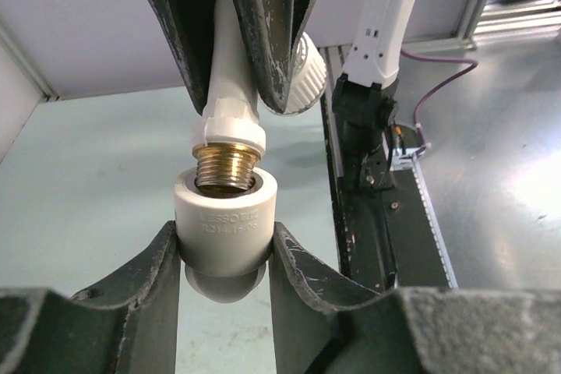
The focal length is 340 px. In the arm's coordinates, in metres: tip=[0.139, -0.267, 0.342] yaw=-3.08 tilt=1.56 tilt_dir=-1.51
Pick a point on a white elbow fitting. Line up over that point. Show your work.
White elbow fitting: pixel (224, 226)
Where the gripper would land: (229, 227)
Error right in the picture ≈ 0.006 m
Error up in the picture ≈ -0.020 m
Picture right, in the arm's axes = (cos(yaw), sin(yaw)) = (cos(-3.08), sin(-3.08)) = (-0.998, -0.062)
Picture up, in the arm's axes = (-sin(yaw), cos(yaw)) = (0.062, -0.998)
Move = error right * picture right + error up * picture up = 0.006 * (-0.998, -0.062) + (-0.020) * (0.062, -0.998) = (-0.007, 0.020) m
New position = tip + move = (0.139, -0.267) + (-0.007, 0.020) = (0.132, -0.247) m
Length of the move = sqrt((-0.007)^2 + 0.020^2) = 0.021 m
Lined up before moving (within 0.02 m)? 0.021 >= 0.02, so no
